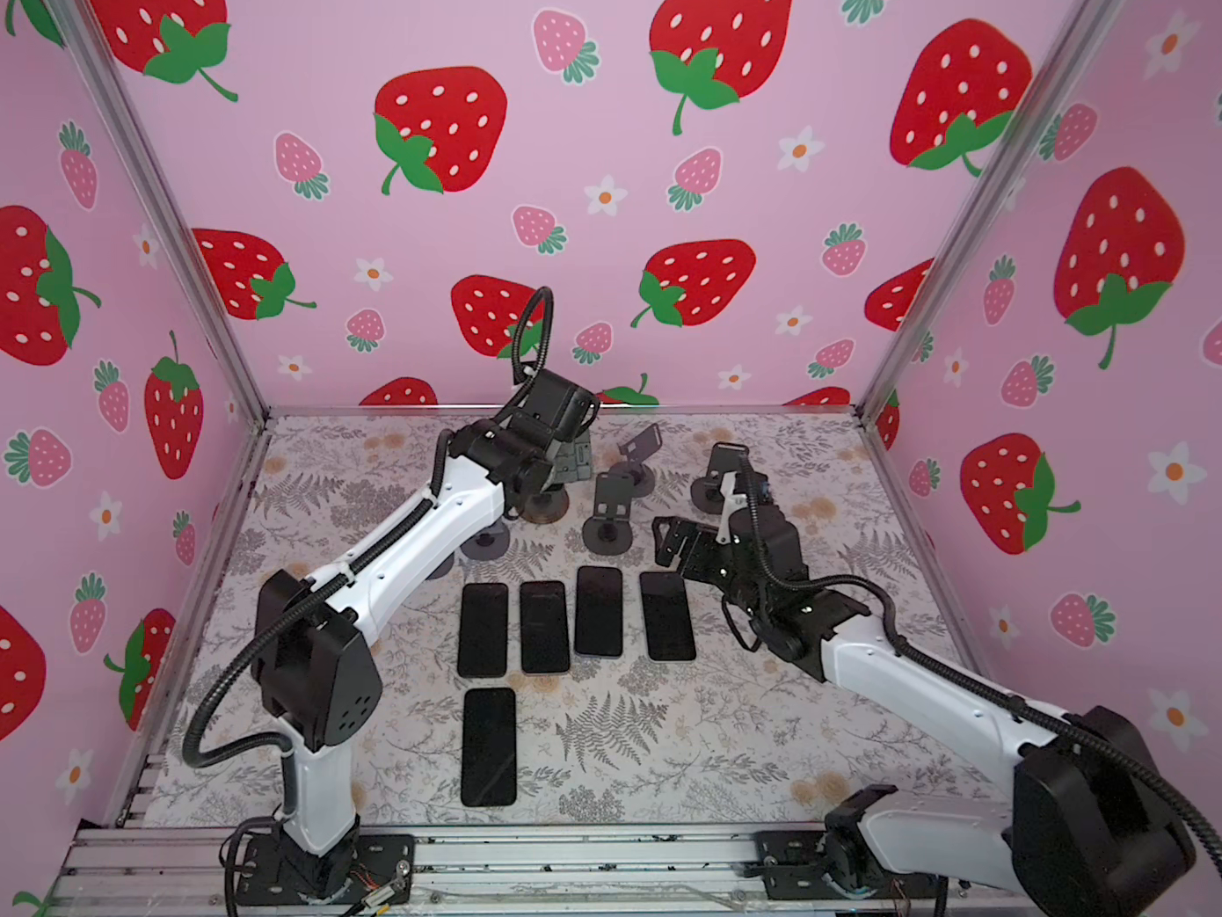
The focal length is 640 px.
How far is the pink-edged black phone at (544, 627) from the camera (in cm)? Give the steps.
Opposite edges: (544, 581), (544, 673)
Actual span ≈ 13.8 cm
Span in the image = 673 − 581 = 92 px
Depth = focal length × actual span ÷ span in the image = 640 × 13.8 ÷ 92 = 96.0 cm
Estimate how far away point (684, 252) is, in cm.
101.9
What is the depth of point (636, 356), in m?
1.18
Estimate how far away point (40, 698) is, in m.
0.72
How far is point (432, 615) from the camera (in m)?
0.97
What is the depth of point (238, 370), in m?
1.17
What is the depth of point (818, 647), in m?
0.60
